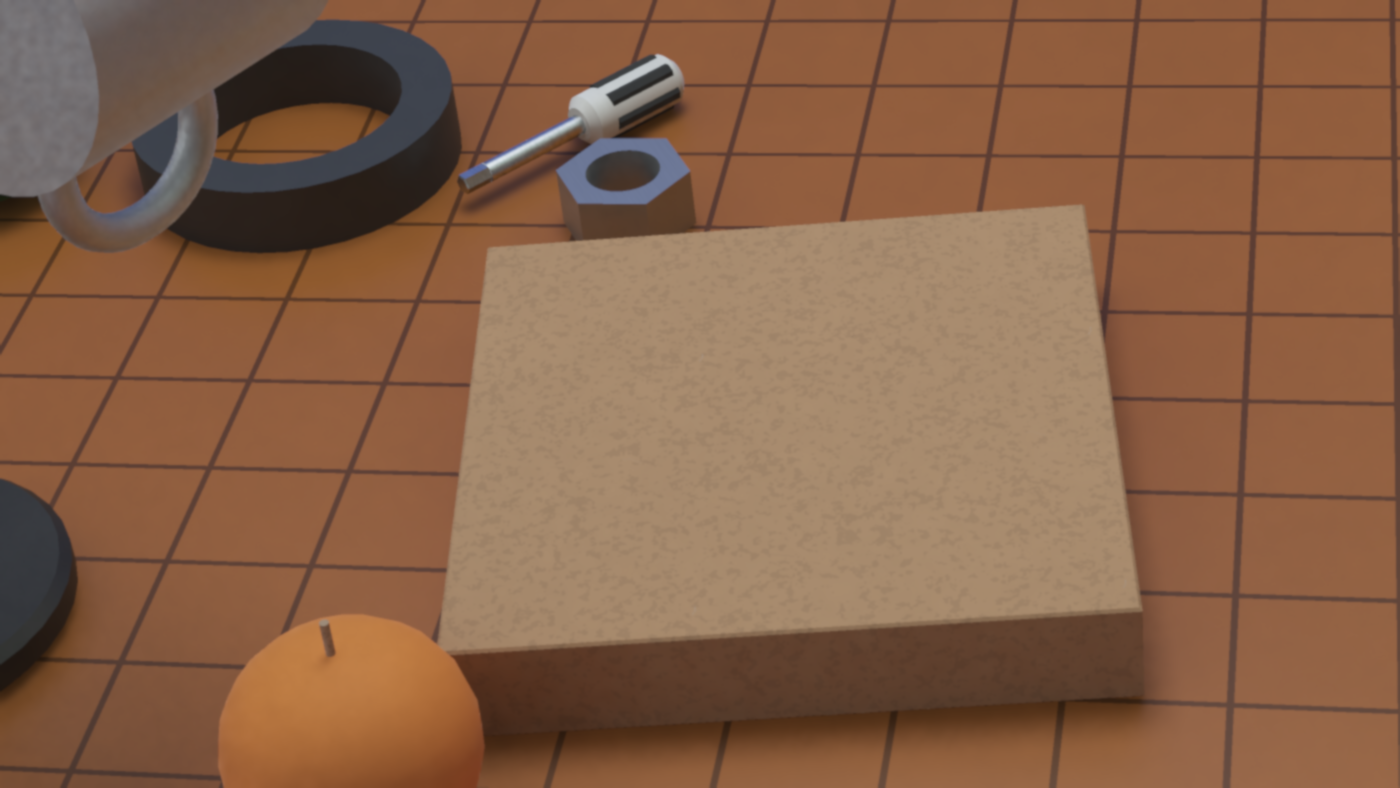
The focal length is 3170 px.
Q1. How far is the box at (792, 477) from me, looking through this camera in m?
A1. 0.870 m.

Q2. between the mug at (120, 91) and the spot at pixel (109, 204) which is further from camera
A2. The spot at pixel (109, 204).

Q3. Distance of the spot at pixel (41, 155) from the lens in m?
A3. 0.731 m.

